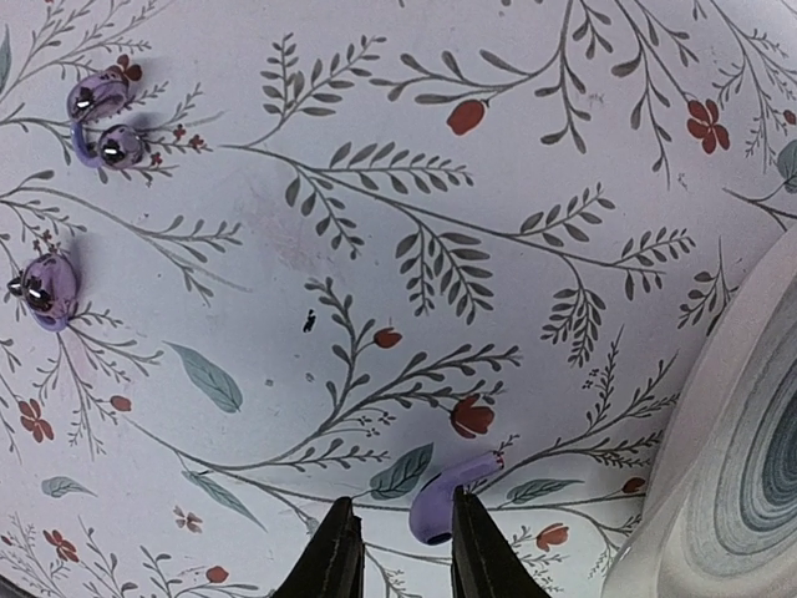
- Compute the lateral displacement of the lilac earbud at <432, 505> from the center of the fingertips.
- right 0.7 cm
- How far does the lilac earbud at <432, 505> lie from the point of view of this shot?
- ~10.6 cm
